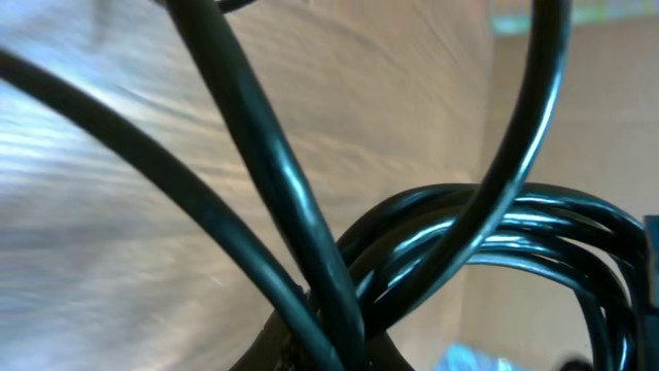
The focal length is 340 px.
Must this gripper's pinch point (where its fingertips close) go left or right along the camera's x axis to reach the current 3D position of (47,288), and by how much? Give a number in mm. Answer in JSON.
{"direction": "left", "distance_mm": 134}

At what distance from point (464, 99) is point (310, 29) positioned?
0.49 meters

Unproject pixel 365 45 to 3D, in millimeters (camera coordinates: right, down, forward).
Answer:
(37, -152, 361)

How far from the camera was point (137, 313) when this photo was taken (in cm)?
19.4

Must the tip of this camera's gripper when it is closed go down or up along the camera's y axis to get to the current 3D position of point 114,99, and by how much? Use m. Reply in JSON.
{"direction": "up", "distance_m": 0.079}

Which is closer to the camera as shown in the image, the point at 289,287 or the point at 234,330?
the point at 289,287

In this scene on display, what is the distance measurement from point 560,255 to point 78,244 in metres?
0.21

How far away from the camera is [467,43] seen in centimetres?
66.2

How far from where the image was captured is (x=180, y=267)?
0.700 ft

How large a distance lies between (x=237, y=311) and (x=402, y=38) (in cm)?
37.5

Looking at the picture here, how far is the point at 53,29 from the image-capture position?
0.15 m

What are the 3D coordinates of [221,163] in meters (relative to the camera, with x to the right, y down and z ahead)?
(-0.075, -0.016, 0.230)

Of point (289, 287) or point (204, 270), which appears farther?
point (204, 270)

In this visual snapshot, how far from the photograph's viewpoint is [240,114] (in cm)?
5.1

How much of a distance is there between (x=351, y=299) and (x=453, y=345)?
903mm

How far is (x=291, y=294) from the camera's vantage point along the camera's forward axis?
0.06m

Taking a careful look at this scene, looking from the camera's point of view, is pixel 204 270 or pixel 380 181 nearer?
pixel 204 270

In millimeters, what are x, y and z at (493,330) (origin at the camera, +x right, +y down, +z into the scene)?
(411, 363, 836)

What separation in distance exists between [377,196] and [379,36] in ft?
0.62

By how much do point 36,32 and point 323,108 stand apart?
0.21m

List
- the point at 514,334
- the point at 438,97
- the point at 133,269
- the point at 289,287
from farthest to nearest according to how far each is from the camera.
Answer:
the point at 514,334
the point at 438,97
the point at 133,269
the point at 289,287

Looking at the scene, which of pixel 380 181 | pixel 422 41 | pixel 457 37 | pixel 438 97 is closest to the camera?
pixel 380 181

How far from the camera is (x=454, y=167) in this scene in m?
0.68

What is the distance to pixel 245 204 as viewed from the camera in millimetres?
251

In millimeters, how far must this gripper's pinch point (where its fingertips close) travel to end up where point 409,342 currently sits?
547

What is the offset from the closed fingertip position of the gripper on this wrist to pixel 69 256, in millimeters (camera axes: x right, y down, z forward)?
(-129, 1, 69)

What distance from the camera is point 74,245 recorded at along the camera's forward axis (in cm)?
16.6
